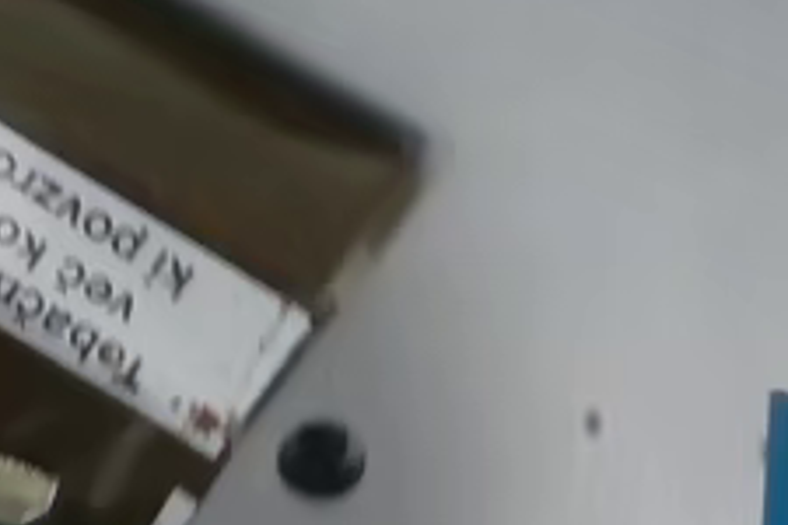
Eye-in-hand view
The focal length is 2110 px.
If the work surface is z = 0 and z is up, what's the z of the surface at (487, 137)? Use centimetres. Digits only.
0.0
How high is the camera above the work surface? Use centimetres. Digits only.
38.7
